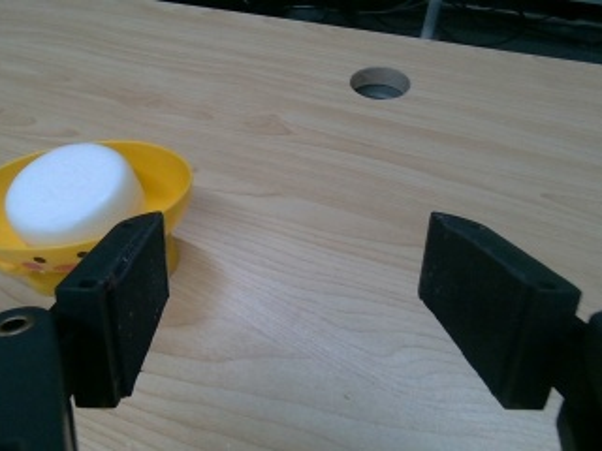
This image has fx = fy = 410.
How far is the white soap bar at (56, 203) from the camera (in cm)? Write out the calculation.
Real span ≈ 6.1 cm
Edges: (12, 226), (128, 168)
Apparent span = √((128 - 12)² + (226 - 168)²) = 130 px
Distance from the camera = focal length × real span / apparent span = 410 × 6.1 / 130 = 19.2 cm
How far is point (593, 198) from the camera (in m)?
0.252
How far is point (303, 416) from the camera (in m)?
0.186
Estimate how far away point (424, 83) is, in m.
0.342
